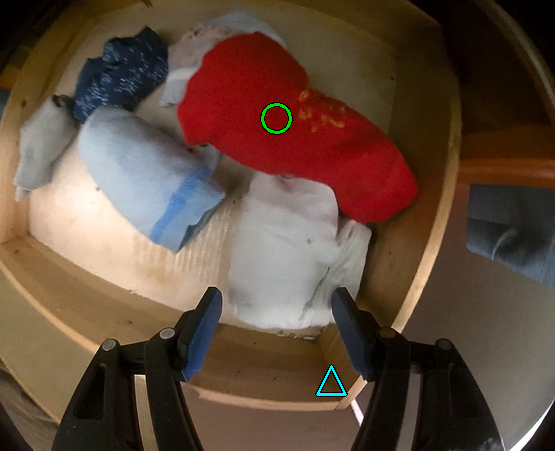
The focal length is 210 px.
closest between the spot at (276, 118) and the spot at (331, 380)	the spot at (276, 118)
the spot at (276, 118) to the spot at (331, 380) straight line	172 millimeters
